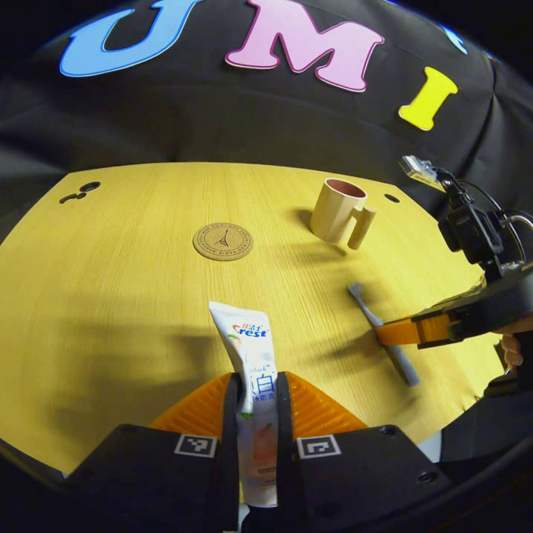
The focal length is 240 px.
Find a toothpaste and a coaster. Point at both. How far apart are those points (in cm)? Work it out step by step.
Toothpaste: at (249, 349), depth ≈ 13.4 cm
Coaster: at (223, 241), depth ≈ 34.5 cm
Gap across the image ≈ 11.5 cm
Depth gap = 34.5 - 13.4 = 21.1 cm
Distance = √(gap across the image² + depth gap²) = √(11.5² + 21.1²) = 24.0 cm
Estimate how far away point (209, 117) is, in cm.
43.8
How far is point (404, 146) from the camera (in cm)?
54.4
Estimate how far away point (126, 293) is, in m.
0.249
